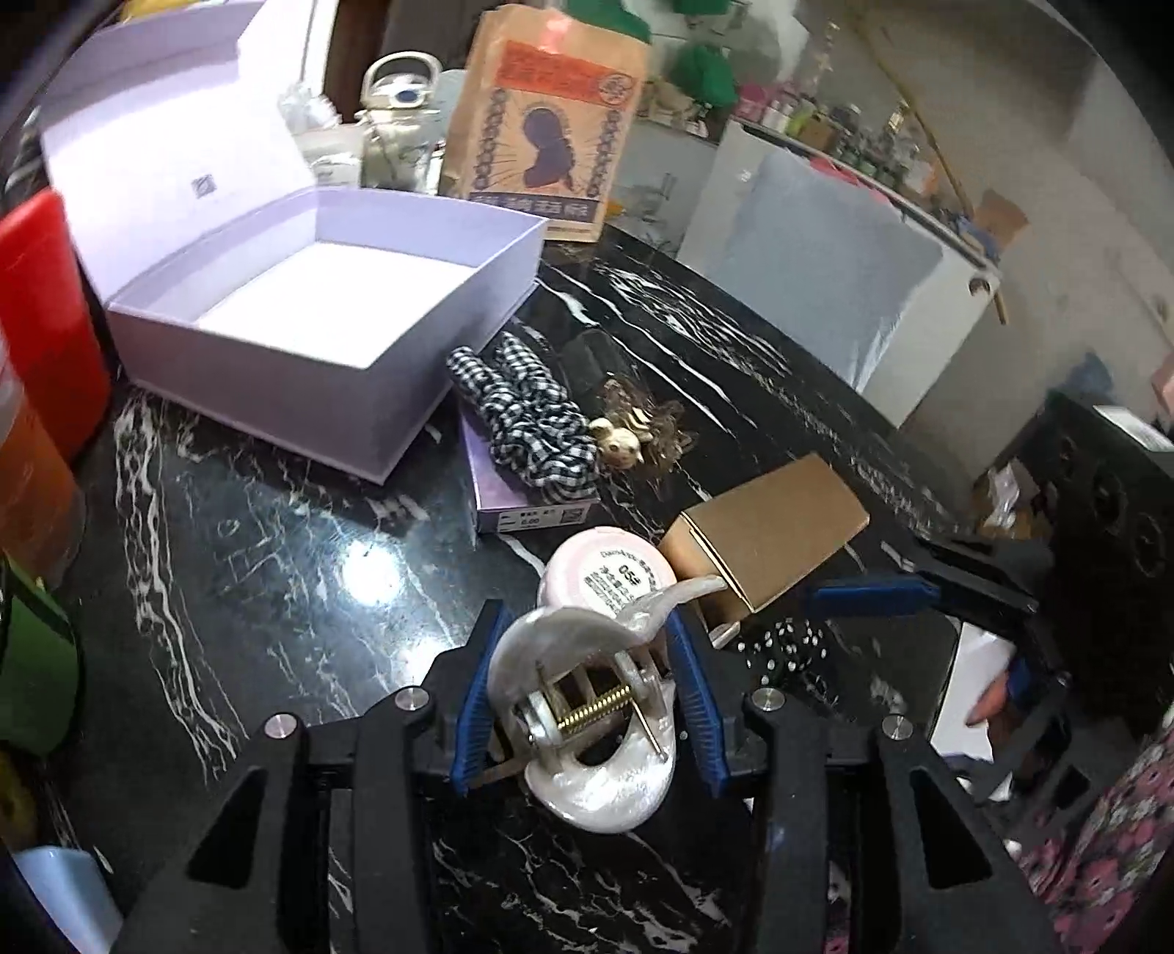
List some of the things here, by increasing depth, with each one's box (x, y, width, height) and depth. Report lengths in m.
- brown cardboard box: [660, 454, 209, 173], 0.161 m
- black white checkered scrunchie: [446, 333, 153, 169], 0.165 m
- small purple box: [460, 406, 139, 128], 0.168 m

